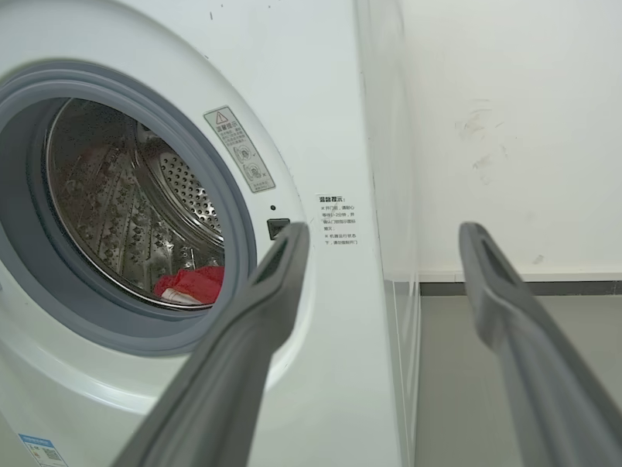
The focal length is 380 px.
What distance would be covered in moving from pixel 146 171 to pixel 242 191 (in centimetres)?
56.1

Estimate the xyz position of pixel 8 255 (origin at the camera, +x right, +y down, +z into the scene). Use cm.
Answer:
(-35.8, 2.5, 51.2)

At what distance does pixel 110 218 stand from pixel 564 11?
97.4 cm

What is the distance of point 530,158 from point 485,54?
0.26 m

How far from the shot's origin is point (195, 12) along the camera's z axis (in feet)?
0.97

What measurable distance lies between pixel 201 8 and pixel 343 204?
0.18 metres

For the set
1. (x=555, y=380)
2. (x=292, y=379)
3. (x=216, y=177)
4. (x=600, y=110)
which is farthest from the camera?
(x=600, y=110)

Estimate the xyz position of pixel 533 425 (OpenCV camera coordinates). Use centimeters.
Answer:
(3.8, 3.4, 6.2)

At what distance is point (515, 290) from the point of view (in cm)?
8.0

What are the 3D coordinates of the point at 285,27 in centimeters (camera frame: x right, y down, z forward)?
(-1.9, -15.2, 28.0)

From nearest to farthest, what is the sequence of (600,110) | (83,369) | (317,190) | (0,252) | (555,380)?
1. (555,380)
2. (317,190)
3. (0,252)
4. (83,369)
5. (600,110)

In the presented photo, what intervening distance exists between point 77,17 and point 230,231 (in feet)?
0.73

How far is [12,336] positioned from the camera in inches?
22.26

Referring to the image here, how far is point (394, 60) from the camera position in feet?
1.56

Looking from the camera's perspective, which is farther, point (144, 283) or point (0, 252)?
point (144, 283)

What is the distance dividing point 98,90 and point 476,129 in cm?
73.9

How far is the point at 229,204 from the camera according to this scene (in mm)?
382

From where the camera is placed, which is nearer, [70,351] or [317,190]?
[317,190]

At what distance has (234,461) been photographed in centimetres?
6.9

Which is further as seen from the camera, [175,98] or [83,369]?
[83,369]

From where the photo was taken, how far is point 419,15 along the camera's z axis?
2.518 feet

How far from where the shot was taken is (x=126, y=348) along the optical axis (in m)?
0.52

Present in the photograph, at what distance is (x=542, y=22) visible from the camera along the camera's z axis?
27.28 inches
